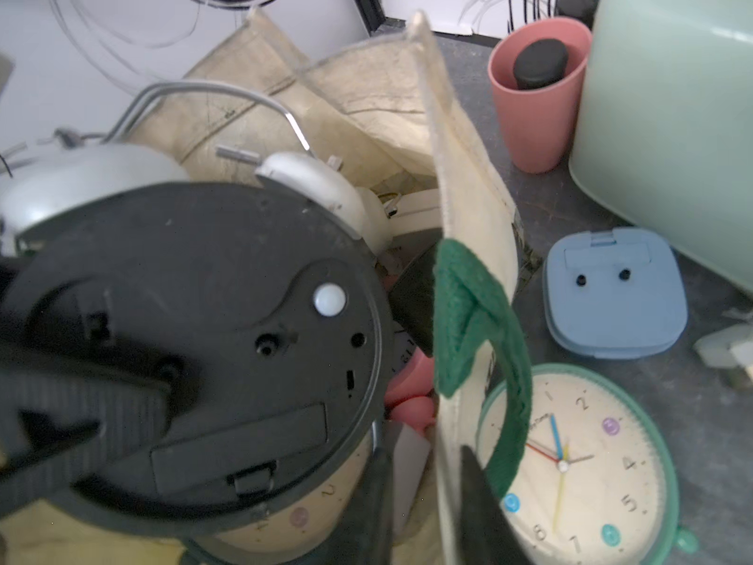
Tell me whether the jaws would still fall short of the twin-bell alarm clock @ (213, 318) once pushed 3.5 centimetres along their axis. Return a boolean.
false
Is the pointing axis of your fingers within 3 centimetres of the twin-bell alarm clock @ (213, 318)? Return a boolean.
false
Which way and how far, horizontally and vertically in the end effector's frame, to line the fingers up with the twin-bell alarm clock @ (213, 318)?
left: 6.6 centimetres; up: 3.4 centimetres
